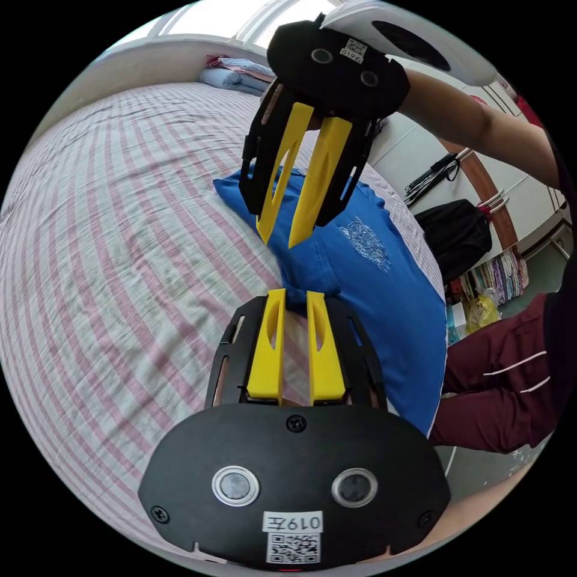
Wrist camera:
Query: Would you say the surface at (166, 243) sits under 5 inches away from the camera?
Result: nope
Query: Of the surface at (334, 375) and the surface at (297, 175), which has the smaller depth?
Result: the surface at (334, 375)
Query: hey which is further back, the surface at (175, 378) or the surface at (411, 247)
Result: the surface at (411, 247)
